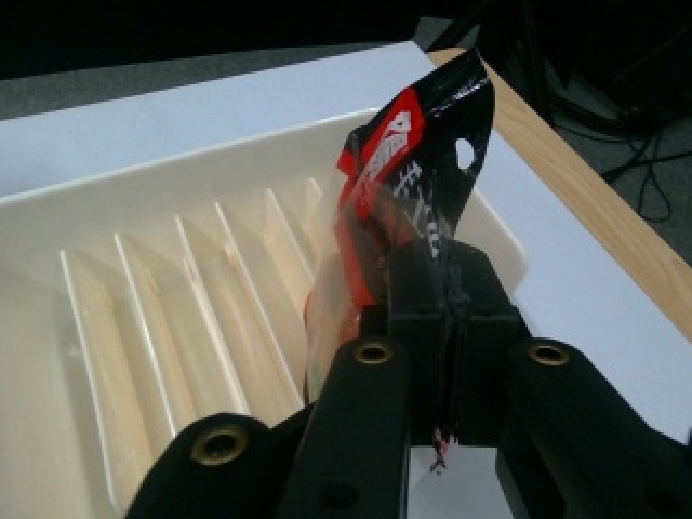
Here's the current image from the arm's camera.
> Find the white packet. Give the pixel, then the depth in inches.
not in frame
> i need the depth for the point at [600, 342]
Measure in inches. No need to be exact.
~12 in
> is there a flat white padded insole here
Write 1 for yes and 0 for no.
0
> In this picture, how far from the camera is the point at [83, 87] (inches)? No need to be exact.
~46 in
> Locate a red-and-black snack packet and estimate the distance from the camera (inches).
[405, 184], 4 in
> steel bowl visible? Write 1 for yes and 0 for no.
0
